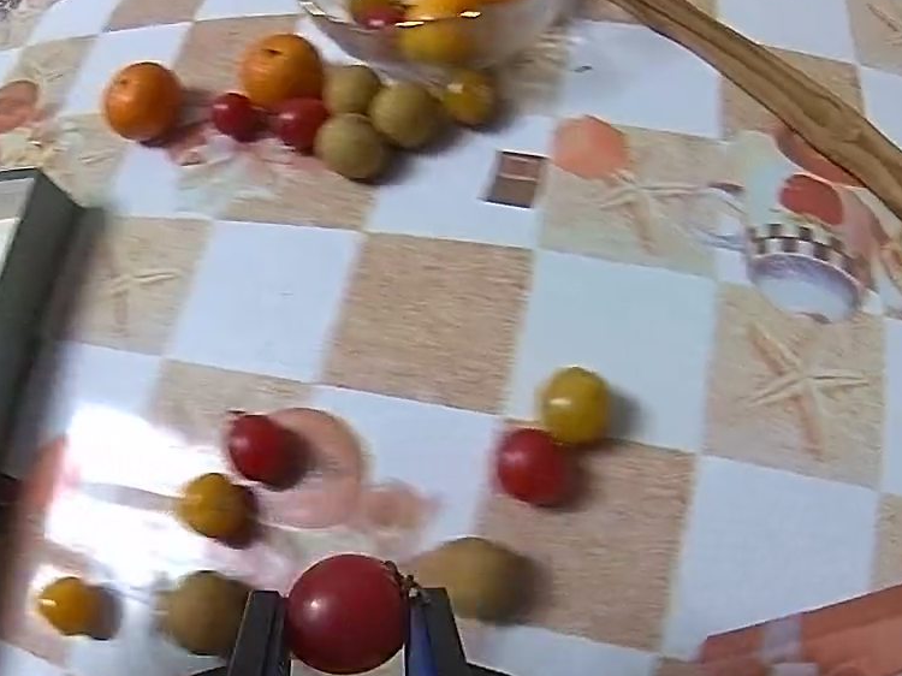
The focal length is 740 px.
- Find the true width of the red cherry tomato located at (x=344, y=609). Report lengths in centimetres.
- 1.9 cm
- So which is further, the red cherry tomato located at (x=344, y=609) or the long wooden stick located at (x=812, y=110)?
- the long wooden stick
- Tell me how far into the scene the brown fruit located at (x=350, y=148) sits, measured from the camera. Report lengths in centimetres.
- 26.6 cm
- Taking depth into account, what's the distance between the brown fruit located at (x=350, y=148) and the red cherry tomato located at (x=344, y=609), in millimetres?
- 203 mm
